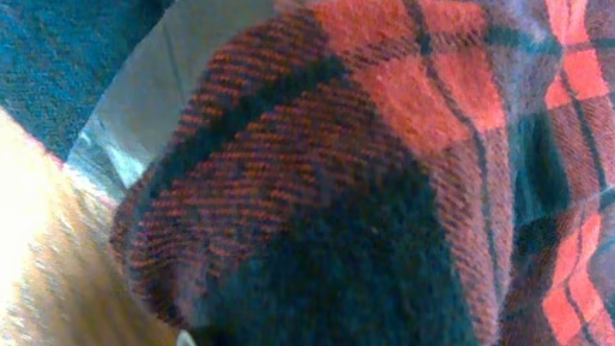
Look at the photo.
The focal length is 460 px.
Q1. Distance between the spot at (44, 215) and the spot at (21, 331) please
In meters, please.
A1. 0.024 meters.

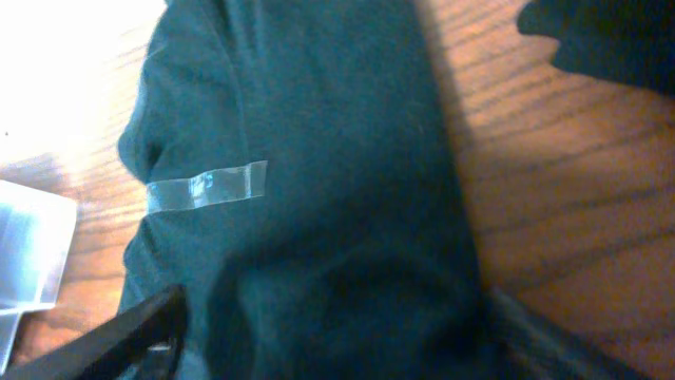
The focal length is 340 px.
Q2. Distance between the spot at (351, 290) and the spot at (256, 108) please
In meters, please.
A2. 0.065 meters.

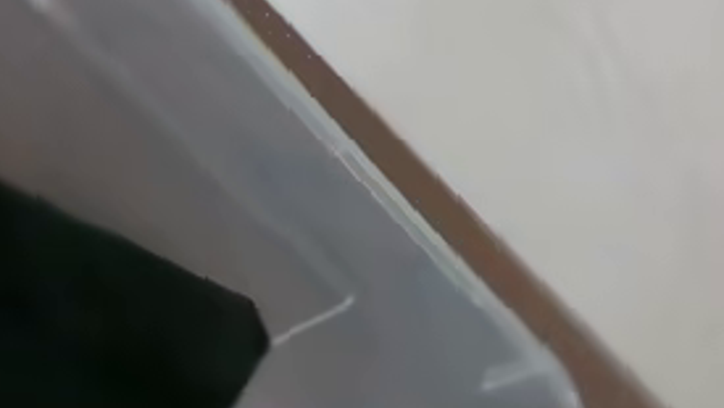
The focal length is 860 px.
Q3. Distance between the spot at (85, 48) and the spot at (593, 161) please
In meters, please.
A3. 0.407 meters.

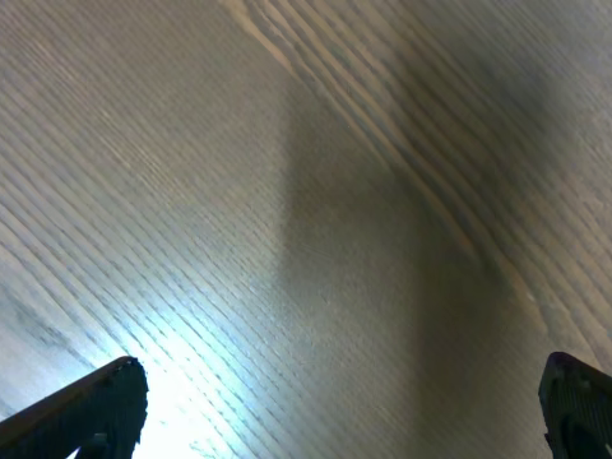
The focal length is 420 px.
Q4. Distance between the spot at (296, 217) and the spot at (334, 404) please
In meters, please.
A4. 0.108 meters.

